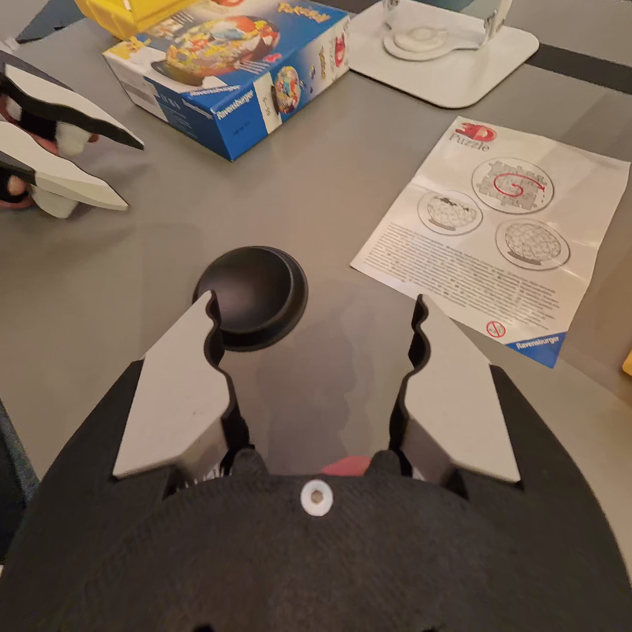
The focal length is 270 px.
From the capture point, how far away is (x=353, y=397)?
0.172 metres

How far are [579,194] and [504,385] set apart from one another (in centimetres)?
24.4

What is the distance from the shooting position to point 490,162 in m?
0.241

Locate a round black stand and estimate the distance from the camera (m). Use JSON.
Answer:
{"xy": [251, 297], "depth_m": 0.194}

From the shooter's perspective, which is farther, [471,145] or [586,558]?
[471,145]

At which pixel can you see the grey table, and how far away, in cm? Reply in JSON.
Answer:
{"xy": [307, 205], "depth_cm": 24.1}

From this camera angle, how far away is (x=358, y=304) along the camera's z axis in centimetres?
19.7

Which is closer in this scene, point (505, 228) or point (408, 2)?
point (505, 228)

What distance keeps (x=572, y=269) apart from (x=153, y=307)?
0.317 m

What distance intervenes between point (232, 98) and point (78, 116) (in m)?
0.136

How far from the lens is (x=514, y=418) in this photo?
6.9cm

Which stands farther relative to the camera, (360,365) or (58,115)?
(58,115)

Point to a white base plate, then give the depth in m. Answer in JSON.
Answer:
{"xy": [444, 58], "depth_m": 0.305}

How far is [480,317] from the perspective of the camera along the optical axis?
0.185 meters

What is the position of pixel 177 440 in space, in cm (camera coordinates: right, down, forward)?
(-3.3, 2.9, 6.3)

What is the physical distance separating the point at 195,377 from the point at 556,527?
0.291ft

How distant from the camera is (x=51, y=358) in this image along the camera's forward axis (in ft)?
0.659

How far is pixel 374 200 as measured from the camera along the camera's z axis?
236 mm

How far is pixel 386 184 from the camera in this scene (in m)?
0.242

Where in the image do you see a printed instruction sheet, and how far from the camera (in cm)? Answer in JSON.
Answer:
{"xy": [496, 236], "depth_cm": 20.8}

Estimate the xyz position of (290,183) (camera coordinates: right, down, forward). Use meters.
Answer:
(-0.024, -0.127, 0.254)

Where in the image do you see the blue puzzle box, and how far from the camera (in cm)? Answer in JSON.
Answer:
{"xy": [239, 78], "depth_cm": 24.3}
